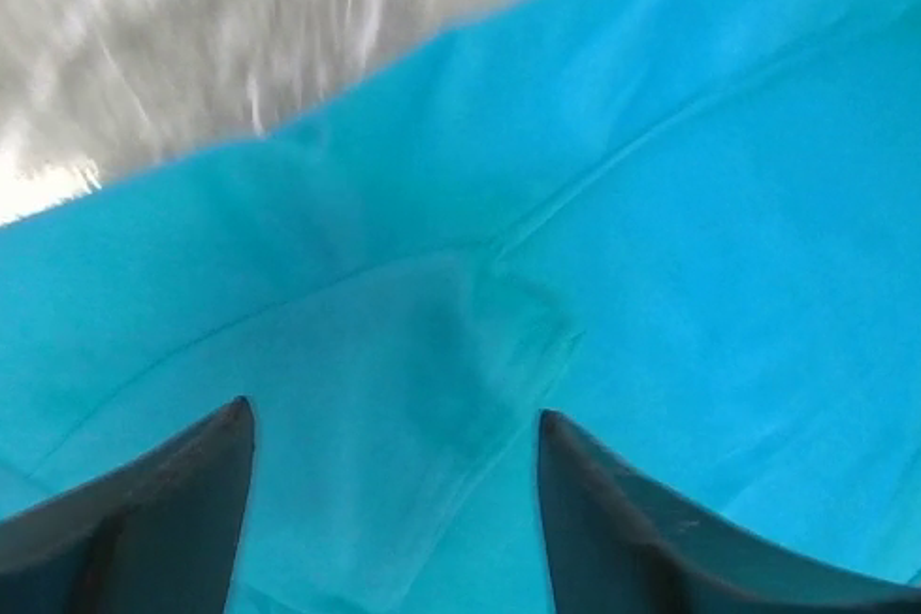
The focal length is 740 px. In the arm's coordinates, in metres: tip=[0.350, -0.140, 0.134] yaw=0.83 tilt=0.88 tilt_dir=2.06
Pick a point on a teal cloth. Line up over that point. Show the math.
Teal cloth: pixel (695, 200)
Going straight down, the gripper lands at: (284, 365)
Error right in the image ≈ 0.177 m
Error up in the image ≈ 0.067 m
Image right, in the arm's axes = (cos(yaw), sin(yaw)) = (cos(0.83), sin(0.83)) = (0.675, 0.738)
Image up, in the arm's axes = (-sin(yaw), cos(yaw)) = (-0.738, 0.675)
Move = error right * image right + error up * image up = 0.177 * (0.675, 0.738) + 0.067 * (-0.738, 0.675) = (0.070, 0.176) m
Goal = tip + move = (0.350, -0.140) + (0.070, 0.176) = (0.420, 0.036) m
Distance to move = sqrt(0.070^2 + 0.176^2) = 0.189 m
Lined up before moving (within 0.02 m)? 0.189 >= 0.02, so no
